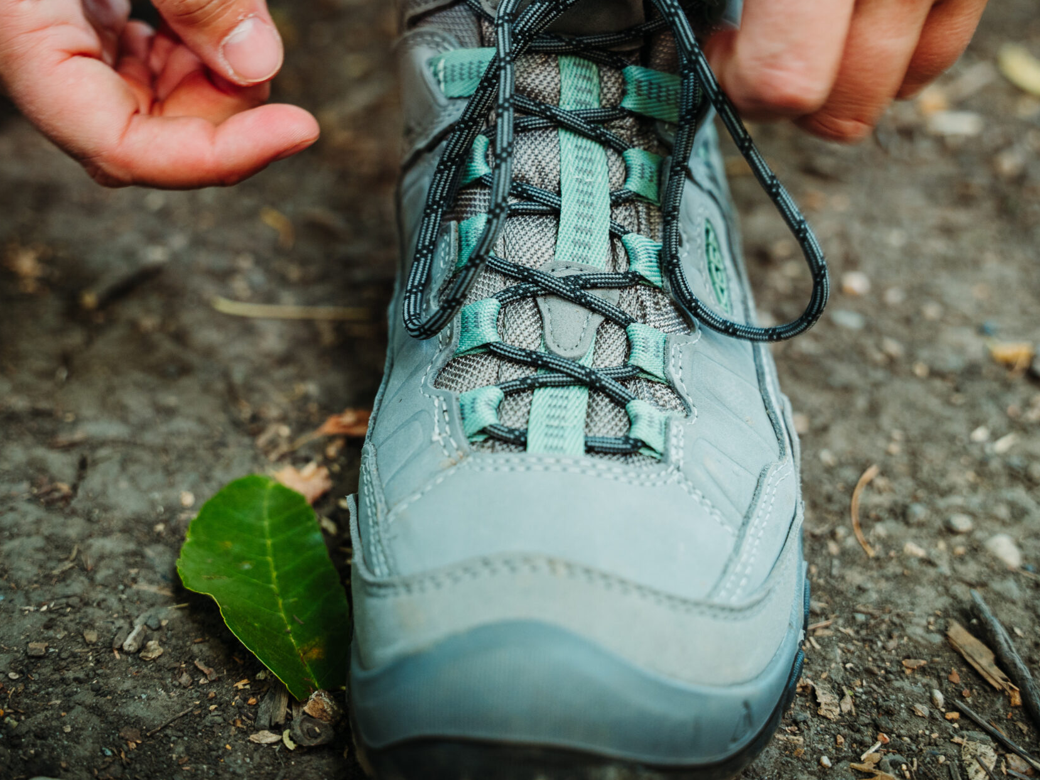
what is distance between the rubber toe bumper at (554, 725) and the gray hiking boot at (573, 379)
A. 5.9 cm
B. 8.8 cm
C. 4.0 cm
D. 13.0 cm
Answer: B
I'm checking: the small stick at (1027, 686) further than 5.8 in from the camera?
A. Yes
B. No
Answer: A
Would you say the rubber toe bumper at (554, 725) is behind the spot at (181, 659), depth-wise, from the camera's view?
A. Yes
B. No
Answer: B
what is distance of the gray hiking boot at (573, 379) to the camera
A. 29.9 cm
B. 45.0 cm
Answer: A
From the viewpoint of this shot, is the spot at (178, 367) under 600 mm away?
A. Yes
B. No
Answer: A
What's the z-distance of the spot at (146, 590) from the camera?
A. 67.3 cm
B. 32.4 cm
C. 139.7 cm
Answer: B
